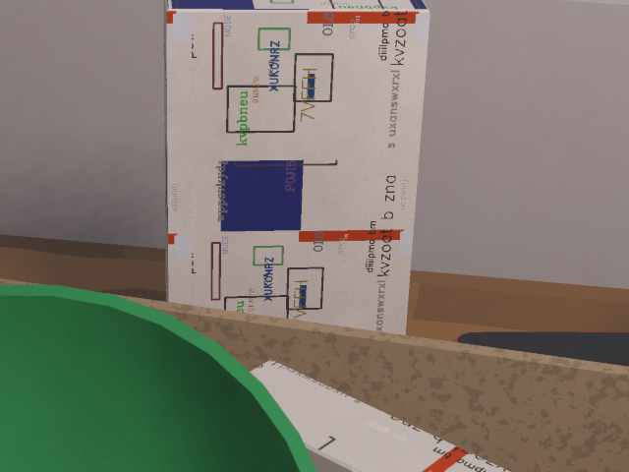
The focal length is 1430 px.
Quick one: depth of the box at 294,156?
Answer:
47 centimeters.
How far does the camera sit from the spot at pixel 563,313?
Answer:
63 centimeters.
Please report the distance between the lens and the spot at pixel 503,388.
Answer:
45 centimeters.
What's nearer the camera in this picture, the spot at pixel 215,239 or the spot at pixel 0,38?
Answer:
The spot at pixel 215,239.
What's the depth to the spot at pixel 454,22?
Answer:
72 centimeters.
